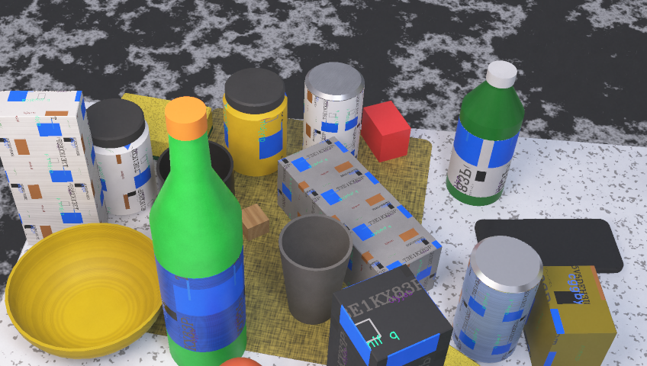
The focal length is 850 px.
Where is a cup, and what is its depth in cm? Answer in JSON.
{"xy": [313, 251], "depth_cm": 85.2}
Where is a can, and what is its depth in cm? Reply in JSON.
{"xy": [496, 298], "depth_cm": 75.6}
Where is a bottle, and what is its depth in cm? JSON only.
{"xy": [486, 138], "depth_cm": 90.5}
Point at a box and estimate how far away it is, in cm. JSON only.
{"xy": [359, 210], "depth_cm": 87.1}
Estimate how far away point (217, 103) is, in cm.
242.9
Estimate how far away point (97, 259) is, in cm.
87.9
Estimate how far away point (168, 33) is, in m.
2.647
